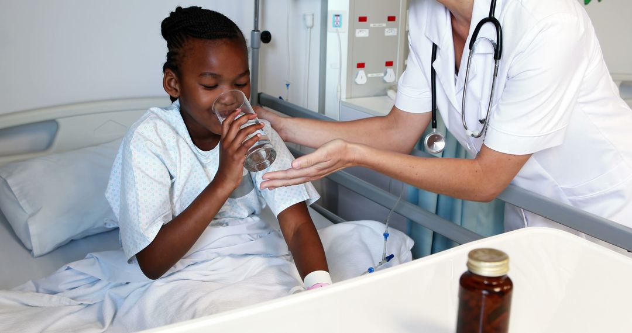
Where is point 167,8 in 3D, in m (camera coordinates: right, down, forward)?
(-0.63, -0.67, 2.47)

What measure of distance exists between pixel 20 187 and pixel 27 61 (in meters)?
0.55

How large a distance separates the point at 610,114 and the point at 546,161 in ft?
0.58

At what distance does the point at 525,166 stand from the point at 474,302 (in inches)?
36.3

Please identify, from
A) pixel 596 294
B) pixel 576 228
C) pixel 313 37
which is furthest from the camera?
pixel 313 37

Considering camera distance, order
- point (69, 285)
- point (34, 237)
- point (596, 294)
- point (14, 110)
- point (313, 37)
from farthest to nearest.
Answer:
point (313, 37) > point (14, 110) > point (34, 237) > point (69, 285) > point (596, 294)

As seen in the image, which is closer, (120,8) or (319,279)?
(319,279)

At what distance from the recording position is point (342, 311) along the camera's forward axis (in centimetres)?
75

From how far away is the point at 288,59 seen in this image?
2785 millimetres

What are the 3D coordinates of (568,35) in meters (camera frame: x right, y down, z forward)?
(0.52, -0.27, 1.21)

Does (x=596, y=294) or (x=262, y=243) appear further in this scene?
(x=262, y=243)

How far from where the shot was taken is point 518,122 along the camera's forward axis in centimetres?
124

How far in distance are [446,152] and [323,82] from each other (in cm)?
85

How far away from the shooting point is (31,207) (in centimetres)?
195

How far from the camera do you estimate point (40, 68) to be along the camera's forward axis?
2.27 metres

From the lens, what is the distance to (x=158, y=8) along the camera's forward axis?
8.05 feet

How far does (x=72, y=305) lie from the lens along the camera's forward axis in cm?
149

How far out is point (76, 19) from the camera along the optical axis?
2.30 metres

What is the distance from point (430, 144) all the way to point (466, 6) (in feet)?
1.21

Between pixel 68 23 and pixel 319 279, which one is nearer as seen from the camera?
pixel 319 279

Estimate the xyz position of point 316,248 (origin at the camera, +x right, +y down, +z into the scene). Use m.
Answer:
(0.00, 0.21, 1.50)

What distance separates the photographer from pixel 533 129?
4.07 feet

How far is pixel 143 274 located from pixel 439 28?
102 centimetres
